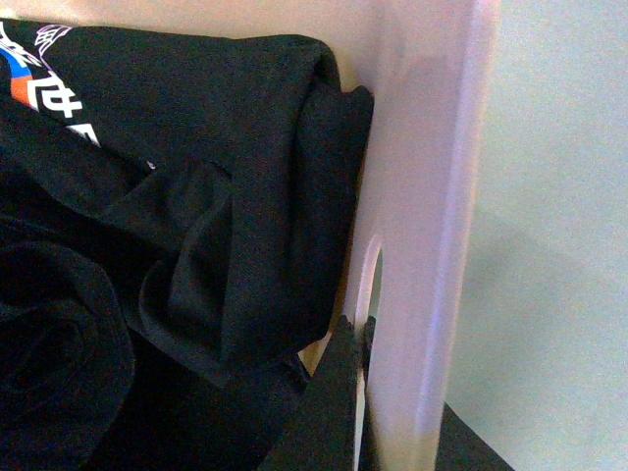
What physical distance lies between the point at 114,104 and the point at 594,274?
0.31 metres

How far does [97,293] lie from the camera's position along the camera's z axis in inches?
7.82

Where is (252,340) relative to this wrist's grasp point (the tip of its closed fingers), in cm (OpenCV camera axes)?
(-2.7, 0.8, 1.9)

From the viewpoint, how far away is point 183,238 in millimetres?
219

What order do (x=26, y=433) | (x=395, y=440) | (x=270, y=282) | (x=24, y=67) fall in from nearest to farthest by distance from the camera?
1. (x=395, y=440)
2. (x=270, y=282)
3. (x=26, y=433)
4. (x=24, y=67)

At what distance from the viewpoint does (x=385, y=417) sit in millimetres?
68

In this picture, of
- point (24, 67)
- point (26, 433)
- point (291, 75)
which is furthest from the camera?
point (24, 67)

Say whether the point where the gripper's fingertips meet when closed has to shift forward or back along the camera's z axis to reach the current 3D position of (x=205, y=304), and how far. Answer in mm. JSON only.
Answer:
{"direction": "forward", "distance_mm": 59}

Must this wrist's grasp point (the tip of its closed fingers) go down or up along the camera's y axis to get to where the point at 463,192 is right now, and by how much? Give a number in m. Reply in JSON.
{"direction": "up", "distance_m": 0.029}

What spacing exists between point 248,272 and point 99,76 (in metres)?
0.14

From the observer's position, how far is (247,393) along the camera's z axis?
0.21 m

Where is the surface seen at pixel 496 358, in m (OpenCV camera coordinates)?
(0.126, 0.082, 0.269)

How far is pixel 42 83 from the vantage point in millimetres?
231

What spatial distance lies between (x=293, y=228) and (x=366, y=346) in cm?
5.1

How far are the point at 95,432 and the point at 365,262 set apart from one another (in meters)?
0.17

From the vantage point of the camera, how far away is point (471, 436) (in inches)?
2.42

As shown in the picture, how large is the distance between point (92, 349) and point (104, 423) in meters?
0.04

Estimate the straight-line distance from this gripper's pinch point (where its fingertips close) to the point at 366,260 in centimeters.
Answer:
1.8

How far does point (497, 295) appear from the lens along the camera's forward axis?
0.27m

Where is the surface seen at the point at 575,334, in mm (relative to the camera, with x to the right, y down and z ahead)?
(178, 64, 265)

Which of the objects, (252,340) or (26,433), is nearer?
(252,340)

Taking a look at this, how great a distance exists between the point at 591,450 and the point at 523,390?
63 millimetres

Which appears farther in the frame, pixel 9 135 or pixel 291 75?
pixel 9 135

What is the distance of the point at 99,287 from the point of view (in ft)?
0.65

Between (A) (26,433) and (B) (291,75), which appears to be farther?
(A) (26,433)

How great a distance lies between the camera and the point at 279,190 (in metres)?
0.12

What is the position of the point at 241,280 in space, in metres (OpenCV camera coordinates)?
(-0.022, 0.012, 0.119)
